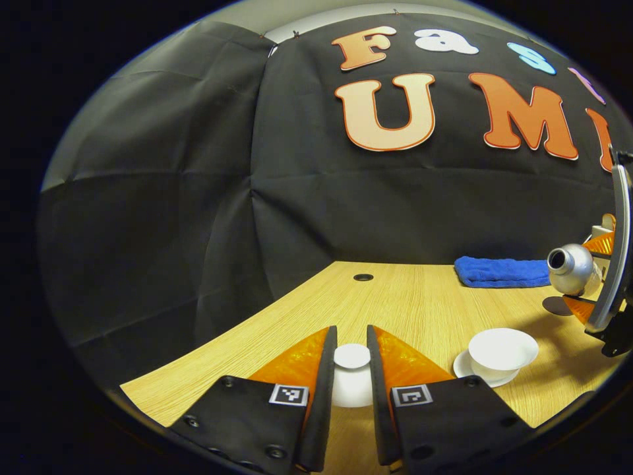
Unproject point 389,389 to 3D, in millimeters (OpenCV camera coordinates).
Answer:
(29, 76, 66)

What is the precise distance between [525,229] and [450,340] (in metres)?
0.498

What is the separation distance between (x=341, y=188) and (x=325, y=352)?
60.0 cm

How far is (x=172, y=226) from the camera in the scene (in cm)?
43.1

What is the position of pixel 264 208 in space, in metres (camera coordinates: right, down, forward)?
(-0.182, -0.112, 0.714)

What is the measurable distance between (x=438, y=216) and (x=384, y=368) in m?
0.583

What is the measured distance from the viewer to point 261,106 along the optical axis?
0.639 meters

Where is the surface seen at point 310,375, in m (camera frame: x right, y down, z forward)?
(-0.006, 0.075, 0.083)

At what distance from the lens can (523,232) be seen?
40.4cm

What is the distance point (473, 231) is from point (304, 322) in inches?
21.41

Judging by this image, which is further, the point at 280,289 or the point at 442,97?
the point at 280,289

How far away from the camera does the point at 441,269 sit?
54.9 cm

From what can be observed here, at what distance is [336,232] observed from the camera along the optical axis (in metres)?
0.695

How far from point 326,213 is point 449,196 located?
0.392m

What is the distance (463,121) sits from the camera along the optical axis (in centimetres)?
40.8

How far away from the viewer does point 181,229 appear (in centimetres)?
45.7

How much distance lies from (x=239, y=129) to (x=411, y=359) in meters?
0.784

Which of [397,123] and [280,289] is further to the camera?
[280,289]

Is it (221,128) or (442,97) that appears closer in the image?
(442,97)

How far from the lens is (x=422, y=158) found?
1.686 feet

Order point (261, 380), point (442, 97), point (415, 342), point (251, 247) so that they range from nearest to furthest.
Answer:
point (261, 380), point (415, 342), point (442, 97), point (251, 247)

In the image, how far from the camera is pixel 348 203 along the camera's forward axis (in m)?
0.652

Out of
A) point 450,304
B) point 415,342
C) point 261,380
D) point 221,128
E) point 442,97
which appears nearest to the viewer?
point 261,380
